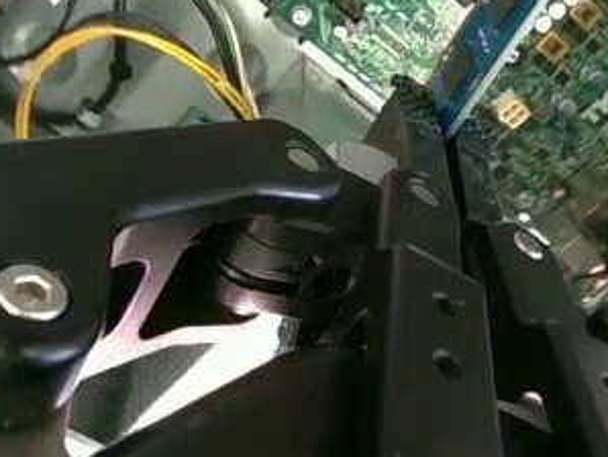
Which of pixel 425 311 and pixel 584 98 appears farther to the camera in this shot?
pixel 584 98

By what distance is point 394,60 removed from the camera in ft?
1.074

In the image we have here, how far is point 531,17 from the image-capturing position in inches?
5.91

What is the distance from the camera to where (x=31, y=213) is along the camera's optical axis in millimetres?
83

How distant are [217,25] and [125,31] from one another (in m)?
0.038

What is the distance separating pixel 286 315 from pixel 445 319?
30mm

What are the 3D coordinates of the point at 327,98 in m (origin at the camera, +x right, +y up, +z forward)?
(0.010, 0.055, 0.340)

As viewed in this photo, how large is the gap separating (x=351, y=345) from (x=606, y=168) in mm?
293

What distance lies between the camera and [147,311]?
0.101 m

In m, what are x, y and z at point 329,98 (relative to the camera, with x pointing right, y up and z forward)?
(0.011, 0.055, 0.340)

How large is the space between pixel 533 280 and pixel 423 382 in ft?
0.138

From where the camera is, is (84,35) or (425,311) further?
(84,35)

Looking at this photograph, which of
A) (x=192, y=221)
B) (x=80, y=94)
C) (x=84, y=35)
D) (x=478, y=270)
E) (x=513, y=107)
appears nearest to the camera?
(x=192, y=221)

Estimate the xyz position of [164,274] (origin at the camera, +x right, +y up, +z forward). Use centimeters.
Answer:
(-1.7, -0.5, 10.0)

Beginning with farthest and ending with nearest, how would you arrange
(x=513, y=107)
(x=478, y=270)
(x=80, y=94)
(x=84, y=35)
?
1. (x=80, y=94)
2. (x=513, y=107)
3. (x=84, y=35)
4. (x=478, y=270)

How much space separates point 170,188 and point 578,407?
5.2cm

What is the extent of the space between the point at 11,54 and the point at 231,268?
10.27 inches

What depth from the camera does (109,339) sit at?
0.096 meters

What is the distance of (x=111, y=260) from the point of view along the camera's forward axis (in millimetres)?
83

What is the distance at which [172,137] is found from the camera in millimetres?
105

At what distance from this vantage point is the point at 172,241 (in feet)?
0.320

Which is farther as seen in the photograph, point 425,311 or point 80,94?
point 80,94

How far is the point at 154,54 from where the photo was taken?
339mm
